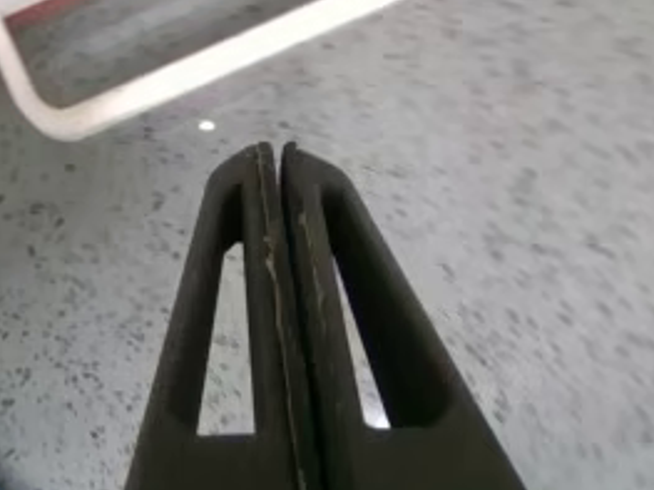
Check whether the distance from the camera to the spot at pixel 53,396 exceeds 60 centimetres. Reply YES or NO. NO.
is the spot at pixel 31,364 more distant from the lens than the spot at pixel 630,349
Reply YES or NO. NO.
the depth at the spot at pixel 603,108? A rough figure will do. Say it as you would aloud. Thirty-three centimetres.
Could you estimate how far the spot at pixel 123,254 is from the camera? A rough figure will do. Say it as you would aloud. Twenty-nine centimetres.
I'd like the distance from the camera to the spot at pixel 523,309. A rough figure will do. Say it as you would aloud. Thirty-two centimetres.
